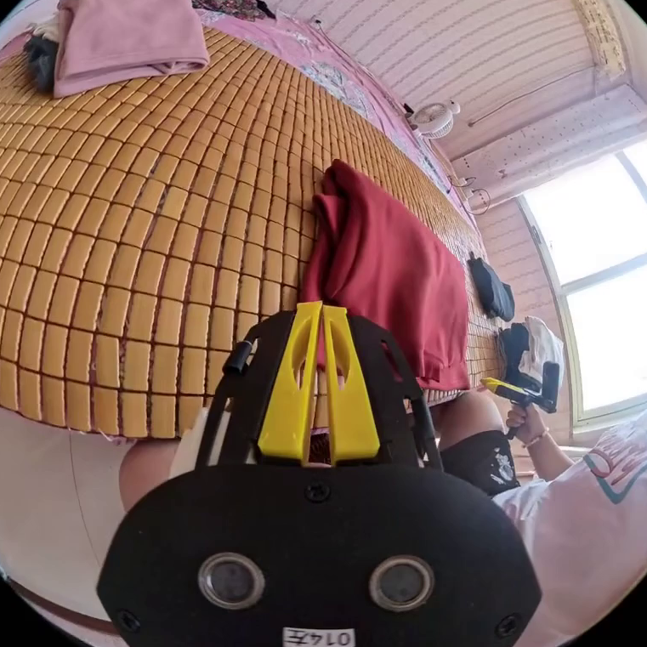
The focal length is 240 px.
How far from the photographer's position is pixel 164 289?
180 millimetres

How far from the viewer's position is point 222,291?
21.5 cm

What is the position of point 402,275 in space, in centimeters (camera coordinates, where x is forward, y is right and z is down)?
(34.6, 12.0, -7.2)

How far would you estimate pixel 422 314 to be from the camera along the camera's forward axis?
1.140 feet

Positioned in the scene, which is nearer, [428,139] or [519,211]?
[428,139]

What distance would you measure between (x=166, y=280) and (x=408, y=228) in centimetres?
34.6

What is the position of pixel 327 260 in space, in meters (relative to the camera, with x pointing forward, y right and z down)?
(0.295, 0.005, -0.079)

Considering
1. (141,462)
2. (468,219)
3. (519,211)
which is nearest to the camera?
(141,462)

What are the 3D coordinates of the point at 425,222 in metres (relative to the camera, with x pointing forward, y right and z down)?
(0.635, 0.307, -0.299)

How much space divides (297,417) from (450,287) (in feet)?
1.66

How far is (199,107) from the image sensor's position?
225mm

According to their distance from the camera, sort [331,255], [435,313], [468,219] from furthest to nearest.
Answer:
[468,219], [435,313], [331,255]

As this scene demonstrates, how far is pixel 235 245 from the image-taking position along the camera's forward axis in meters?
0.23

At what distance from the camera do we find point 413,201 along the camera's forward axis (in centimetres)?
62.2

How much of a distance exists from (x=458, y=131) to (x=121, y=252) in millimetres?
2513

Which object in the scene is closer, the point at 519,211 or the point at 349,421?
the point at 349,421

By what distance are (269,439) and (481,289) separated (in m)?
1.01

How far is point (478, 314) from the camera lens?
767mm

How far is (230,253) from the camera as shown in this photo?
0.748 feet

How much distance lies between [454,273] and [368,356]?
49.5cm

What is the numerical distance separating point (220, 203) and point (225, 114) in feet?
0.60

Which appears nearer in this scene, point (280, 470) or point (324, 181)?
point (280, 470)

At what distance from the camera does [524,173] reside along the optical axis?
49.62 inches
